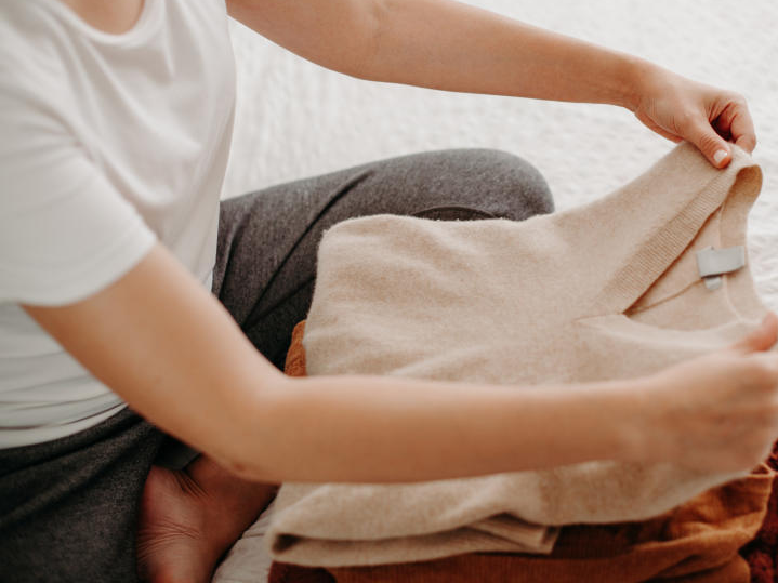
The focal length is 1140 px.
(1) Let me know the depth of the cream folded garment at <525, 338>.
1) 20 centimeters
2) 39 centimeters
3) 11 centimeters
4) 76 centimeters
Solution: 4)
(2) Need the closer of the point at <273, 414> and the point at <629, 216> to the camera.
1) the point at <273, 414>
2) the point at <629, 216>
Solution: 1)
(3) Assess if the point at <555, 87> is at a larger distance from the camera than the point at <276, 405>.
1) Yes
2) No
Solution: 1)
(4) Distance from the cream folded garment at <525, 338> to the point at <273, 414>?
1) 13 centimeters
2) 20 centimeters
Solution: 2)
